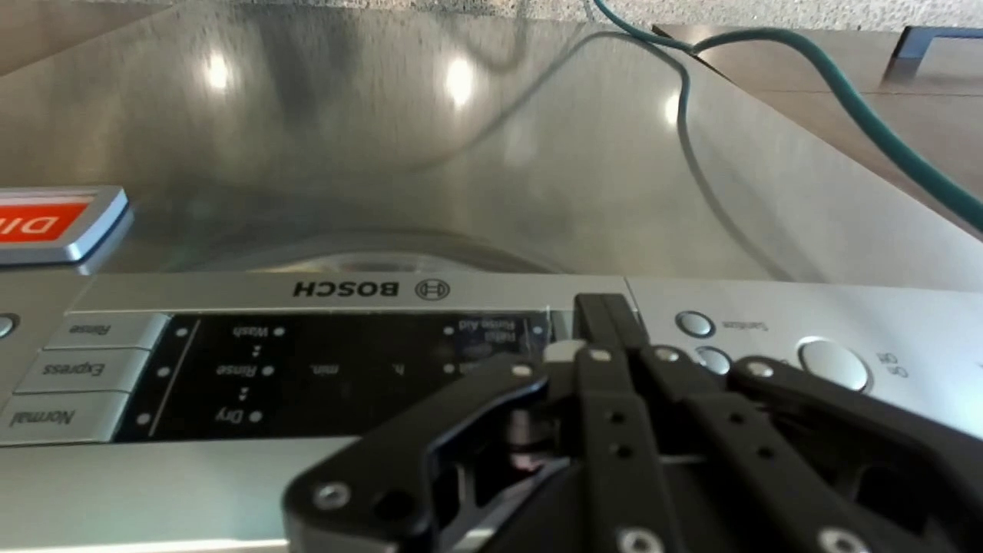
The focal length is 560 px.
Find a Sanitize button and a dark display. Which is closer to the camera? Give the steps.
Sanitize button: at (694, 323), depth ≈ 18.9 cm
Dark display: at (338, 383), depth ≈ 16.1 cm
Compare the depths: 16.1 < 18.9
Answer: dark display
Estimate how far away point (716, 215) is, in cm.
29.6
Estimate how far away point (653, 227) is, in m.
0.28
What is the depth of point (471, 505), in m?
0.11
